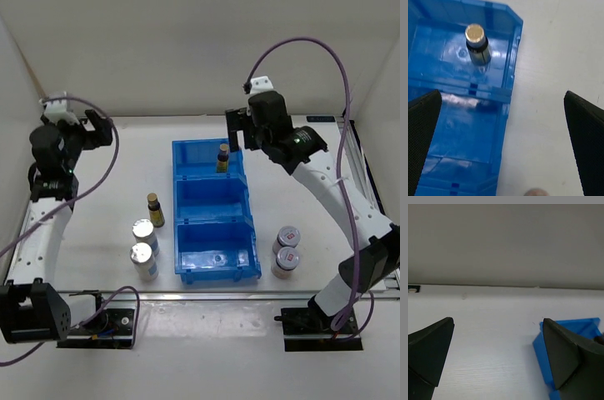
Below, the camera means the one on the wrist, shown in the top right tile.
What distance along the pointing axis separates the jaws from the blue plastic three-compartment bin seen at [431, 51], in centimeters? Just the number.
23
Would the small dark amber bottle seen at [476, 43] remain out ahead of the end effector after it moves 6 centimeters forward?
Yes
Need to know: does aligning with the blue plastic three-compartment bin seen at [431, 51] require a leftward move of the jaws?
Yes
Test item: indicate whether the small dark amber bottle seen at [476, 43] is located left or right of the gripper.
left
